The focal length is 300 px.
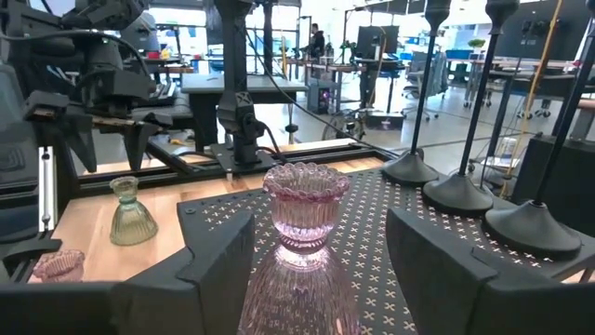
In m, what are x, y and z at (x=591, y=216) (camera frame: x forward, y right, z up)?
(1.988, 1.978, -0.307)

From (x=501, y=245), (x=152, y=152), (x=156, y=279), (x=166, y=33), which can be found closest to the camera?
(x=156, y=279)

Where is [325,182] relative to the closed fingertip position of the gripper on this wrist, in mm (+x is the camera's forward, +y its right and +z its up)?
(21, 3, 13)

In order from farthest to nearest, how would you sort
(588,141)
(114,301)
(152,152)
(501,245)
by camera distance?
(588,141) > (152,152) > (501,245) > (114,301)

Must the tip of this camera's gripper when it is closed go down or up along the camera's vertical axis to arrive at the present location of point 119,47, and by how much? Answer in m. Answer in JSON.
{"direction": "up", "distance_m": 0.207}

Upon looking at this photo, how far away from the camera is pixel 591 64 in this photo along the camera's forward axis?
21.2cm

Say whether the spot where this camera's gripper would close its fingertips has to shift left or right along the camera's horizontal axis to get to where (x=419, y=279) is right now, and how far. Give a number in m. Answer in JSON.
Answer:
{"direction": "right", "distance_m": 0.024}

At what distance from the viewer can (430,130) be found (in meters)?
4.591

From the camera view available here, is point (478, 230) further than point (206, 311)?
Yes

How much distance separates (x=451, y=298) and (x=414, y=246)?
0.018 meters

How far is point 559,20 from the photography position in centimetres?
222.0

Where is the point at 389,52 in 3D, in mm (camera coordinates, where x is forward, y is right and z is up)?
(4907, 1549, 1920)

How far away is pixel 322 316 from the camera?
14.4 centimetres

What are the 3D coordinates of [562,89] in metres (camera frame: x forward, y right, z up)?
(2.411, 2.170, 0.648)

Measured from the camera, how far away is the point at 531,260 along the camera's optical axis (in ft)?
0.768

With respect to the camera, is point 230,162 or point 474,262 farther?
point 230,162

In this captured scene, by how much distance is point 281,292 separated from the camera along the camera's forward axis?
0.480 feet

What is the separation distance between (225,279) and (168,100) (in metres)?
1.214

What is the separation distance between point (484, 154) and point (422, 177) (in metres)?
3.714

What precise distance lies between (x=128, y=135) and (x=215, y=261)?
45.7 centimetres

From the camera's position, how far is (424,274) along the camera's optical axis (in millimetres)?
81

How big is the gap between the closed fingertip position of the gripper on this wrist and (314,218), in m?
0.020

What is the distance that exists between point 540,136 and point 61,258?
9.400 ft

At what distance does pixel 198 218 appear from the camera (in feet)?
0.917

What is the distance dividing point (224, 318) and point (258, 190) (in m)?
0.266

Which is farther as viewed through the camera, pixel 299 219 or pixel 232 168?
pixel 232 168

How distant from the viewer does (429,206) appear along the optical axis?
315 mm
